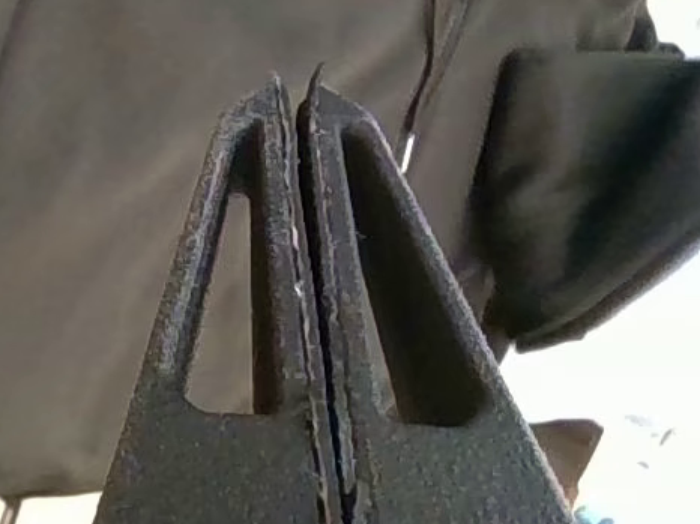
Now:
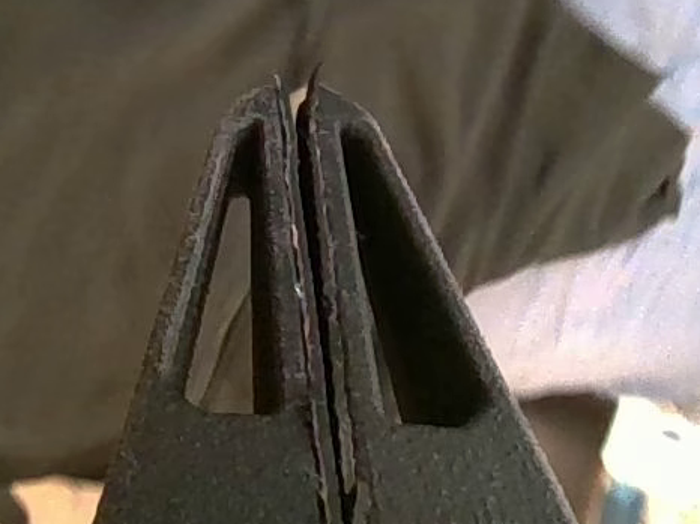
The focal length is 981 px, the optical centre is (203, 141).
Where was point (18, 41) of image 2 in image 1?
[181, 81]
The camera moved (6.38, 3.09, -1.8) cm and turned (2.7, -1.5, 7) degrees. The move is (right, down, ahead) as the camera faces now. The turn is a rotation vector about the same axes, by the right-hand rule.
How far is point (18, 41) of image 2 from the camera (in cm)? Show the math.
Same point in image 1: (181, 81)
Lens distortion: small
Without the rotation = (181, 81) rotated by (-2.7, 1.5, -7) degrees = (202, 129)
Shift in x = 202 - 18 = 184 px
Pixels from centre = 202 - 203 = -1 px
Depth = (focal length * move right - pixels from centre * move ahead) / shift = (981 * 6.38 - (-1) * (-1.8)) / 184 = (6258.78 - 1.8) / 184 = 6256.98 / 184 = 34.0 cm
